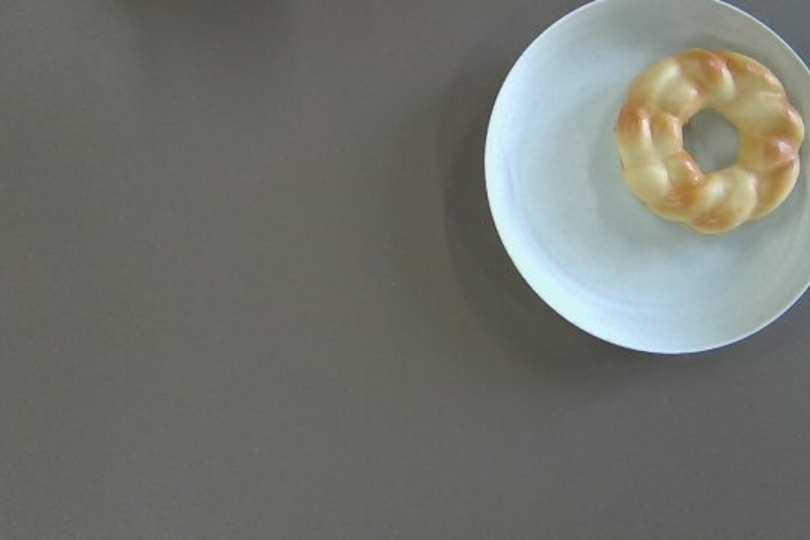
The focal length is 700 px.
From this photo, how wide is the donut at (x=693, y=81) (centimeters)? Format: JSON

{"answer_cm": 9.9}

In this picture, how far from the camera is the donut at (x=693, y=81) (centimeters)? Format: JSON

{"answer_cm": 37.8}

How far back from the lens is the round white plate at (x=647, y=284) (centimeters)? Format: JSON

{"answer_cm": 38.1}

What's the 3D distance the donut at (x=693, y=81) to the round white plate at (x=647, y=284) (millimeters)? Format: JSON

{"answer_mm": 113}

